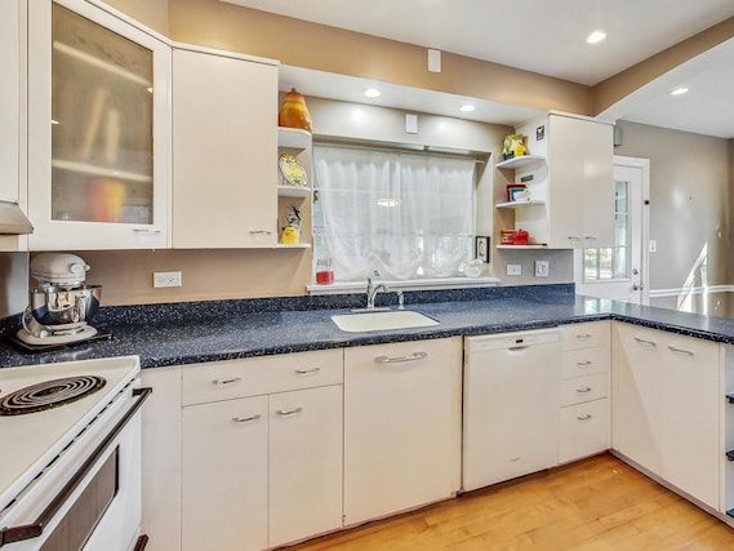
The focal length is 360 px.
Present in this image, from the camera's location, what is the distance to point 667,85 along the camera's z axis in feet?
7.52

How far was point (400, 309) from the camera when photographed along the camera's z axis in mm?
2348

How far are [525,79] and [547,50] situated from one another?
0.83ft

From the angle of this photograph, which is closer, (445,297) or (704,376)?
(704,376)

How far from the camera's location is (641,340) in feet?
6.50

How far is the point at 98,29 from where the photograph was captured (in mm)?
1453

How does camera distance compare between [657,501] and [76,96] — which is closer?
[76,96]

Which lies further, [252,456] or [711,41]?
[711,41]

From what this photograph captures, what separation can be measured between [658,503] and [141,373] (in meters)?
2.55

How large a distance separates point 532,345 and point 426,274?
976 mm

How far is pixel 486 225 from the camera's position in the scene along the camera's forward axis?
110 inches

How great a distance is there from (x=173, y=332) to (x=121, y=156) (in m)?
0.81

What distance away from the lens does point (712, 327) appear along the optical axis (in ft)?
5.63

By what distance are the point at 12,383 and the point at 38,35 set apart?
3.79ft

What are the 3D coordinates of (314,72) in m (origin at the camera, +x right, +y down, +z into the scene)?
(-0.29, -1.14, 2.02)

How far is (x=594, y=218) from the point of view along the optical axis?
8.60 feet

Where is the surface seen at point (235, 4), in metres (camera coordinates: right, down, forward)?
(-0.69, -1.42, 1.91)

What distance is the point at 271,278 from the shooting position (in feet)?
7.32

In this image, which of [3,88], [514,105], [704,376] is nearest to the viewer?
[3,88]

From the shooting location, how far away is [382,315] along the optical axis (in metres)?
2.24

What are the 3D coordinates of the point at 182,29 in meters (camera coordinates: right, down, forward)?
(-0.94, -1.26, 1.87)

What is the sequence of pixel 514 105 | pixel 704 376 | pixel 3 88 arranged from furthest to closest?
pixel 514 105, pixel 704 376, pixel 3 88

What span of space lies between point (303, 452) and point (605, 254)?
318cm
